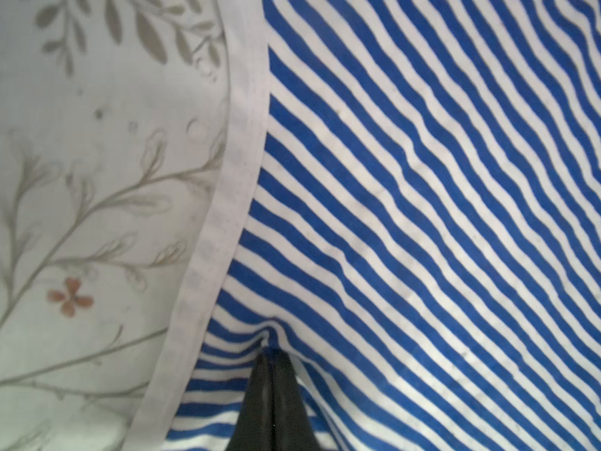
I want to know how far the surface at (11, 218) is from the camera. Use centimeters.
6.5cm.
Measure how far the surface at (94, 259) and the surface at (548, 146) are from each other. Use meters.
0.178m.
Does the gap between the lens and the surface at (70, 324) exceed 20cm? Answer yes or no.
No.
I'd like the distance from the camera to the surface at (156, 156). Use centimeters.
7.4cm.
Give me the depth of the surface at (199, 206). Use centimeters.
8.0cm.
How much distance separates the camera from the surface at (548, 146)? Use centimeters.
11.7cm.
